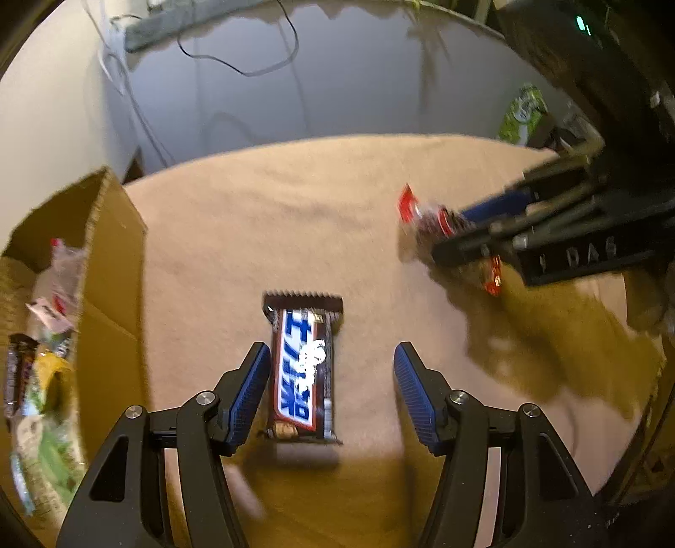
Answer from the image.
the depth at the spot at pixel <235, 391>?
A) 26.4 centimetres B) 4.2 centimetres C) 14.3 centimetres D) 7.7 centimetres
D)

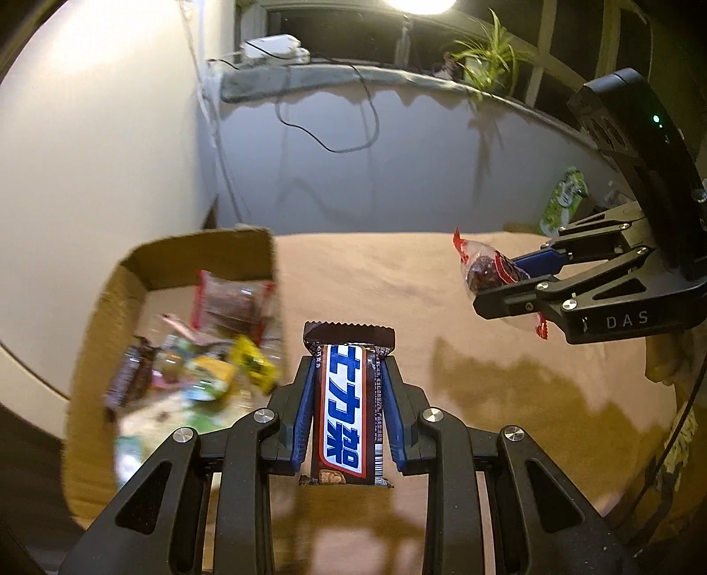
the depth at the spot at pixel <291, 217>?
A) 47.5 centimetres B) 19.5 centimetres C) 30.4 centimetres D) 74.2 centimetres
D)

